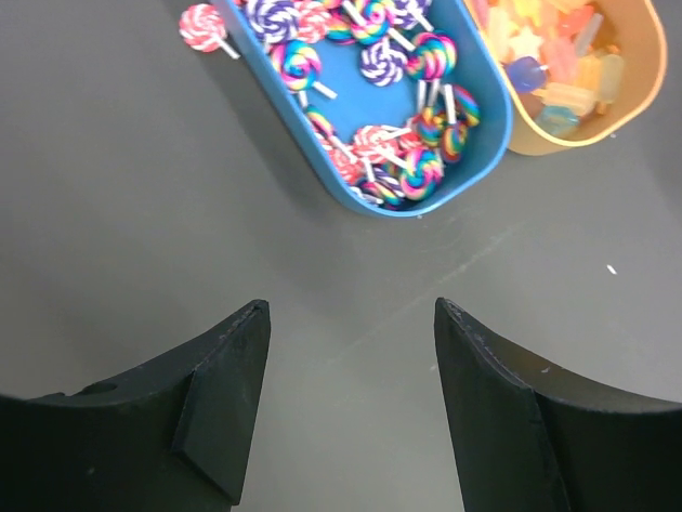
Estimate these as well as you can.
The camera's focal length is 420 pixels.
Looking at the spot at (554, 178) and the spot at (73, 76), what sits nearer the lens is the spot at (73, 76).
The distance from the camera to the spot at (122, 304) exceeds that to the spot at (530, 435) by 15 cm.
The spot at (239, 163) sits 23 cm from the camera.
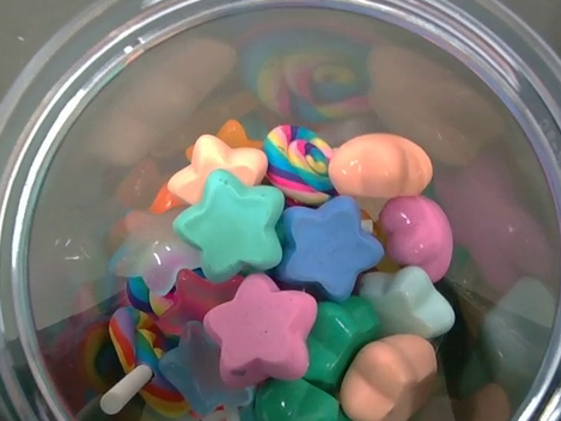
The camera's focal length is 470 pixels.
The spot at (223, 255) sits 8 cm from the camera.
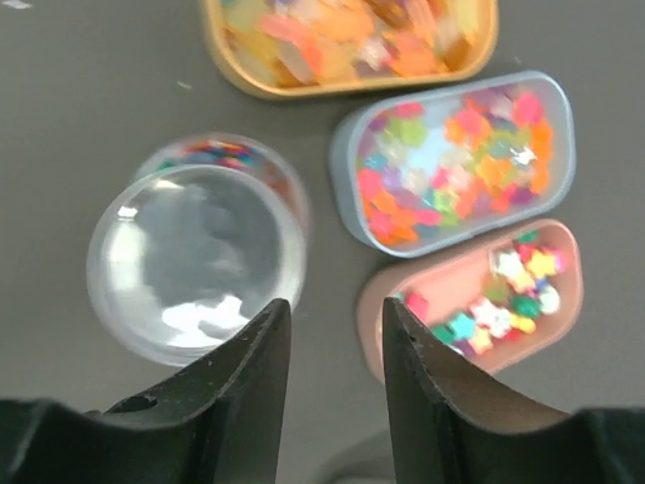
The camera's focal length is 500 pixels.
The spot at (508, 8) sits 38 cm from the camera.
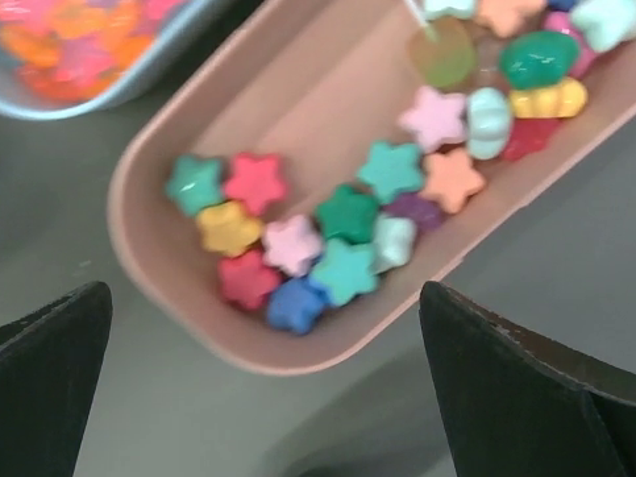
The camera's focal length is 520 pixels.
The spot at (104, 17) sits 17 cm from the camera.
